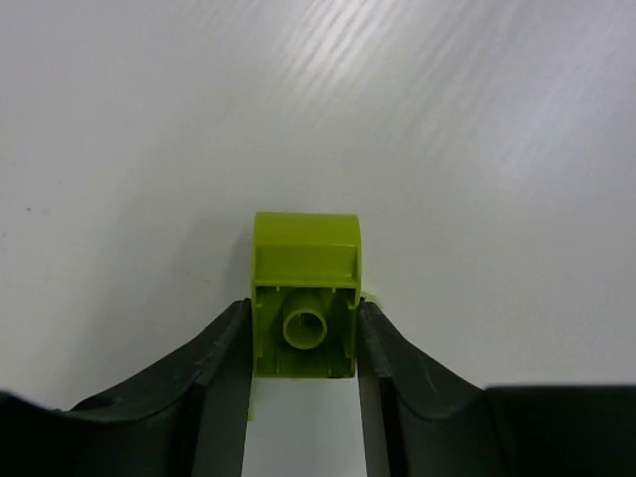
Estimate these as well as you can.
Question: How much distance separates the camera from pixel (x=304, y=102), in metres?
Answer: 0.167

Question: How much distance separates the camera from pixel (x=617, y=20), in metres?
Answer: 0.171

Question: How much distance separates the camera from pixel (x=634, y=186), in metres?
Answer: 0.183

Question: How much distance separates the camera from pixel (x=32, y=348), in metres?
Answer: 0.174

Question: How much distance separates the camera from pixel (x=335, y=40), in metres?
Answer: 0.164

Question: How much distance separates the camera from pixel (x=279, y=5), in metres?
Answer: 0.160

